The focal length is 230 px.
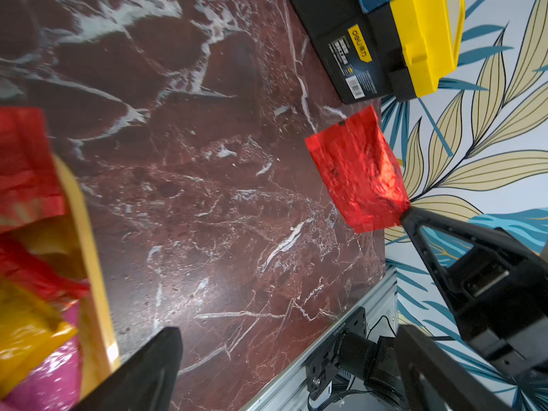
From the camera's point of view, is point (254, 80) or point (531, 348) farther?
point (254, 80)

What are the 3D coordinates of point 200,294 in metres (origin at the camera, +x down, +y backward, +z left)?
(0.092, -0.259, 0.080)

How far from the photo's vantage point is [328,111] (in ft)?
1.346

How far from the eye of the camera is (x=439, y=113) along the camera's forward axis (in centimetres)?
52.7

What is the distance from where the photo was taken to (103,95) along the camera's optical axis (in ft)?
0.650

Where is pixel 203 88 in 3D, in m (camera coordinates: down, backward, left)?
(-0.118, -0.254, 0.075)

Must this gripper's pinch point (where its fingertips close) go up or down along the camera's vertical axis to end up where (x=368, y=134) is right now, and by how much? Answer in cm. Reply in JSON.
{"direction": "up", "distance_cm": 9.7}

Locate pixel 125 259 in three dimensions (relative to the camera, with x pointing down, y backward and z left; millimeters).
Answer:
(45, -212, 130)

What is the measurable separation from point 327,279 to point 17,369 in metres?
0.387

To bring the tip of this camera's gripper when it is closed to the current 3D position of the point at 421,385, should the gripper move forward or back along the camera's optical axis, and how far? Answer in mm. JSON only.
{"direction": "back", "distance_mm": 17}

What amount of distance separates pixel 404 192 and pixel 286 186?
0.614 feet

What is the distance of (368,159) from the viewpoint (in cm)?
16.5

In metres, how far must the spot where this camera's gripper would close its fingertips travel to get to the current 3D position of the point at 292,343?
0.310

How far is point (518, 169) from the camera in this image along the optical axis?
0.439 meters

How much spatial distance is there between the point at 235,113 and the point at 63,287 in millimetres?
218

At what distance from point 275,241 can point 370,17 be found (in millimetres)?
304

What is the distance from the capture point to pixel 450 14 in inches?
11.40

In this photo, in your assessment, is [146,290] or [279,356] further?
[279,356]

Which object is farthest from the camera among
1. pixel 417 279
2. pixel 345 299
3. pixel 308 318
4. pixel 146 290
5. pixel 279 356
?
pixel 417 279

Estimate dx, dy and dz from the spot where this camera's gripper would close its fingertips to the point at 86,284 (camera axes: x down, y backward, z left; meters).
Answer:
(-0.007, -0.046, 0.115)

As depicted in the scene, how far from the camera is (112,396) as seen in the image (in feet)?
0.206

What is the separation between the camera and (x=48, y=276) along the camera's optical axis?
0.438 ft

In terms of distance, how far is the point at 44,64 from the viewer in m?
0.175

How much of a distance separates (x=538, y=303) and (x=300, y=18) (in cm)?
40.7

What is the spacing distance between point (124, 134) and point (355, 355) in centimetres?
45.2

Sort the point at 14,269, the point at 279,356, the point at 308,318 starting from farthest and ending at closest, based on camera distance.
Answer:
the point at 308,318 → the point at 279,356 → the point at 14,269
